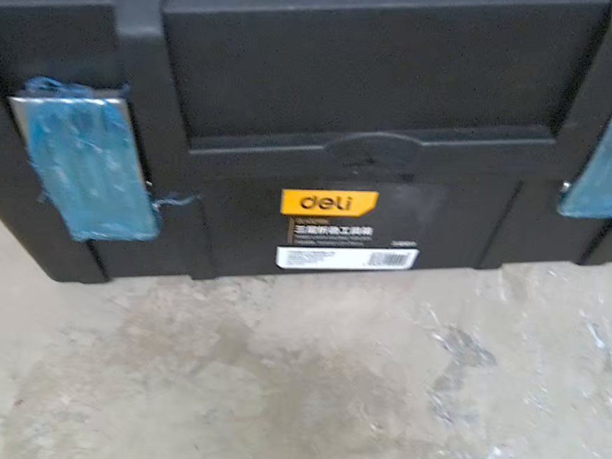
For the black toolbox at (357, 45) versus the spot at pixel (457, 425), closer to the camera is the black toolbox at (357, 45).
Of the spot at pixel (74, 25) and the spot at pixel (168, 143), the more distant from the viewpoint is the spot at pixel (168, 143).
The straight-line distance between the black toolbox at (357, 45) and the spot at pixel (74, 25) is 11 cm.
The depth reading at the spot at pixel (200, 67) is 19 cm.
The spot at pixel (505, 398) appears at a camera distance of 26 cm.
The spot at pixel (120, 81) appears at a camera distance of 19 cm.
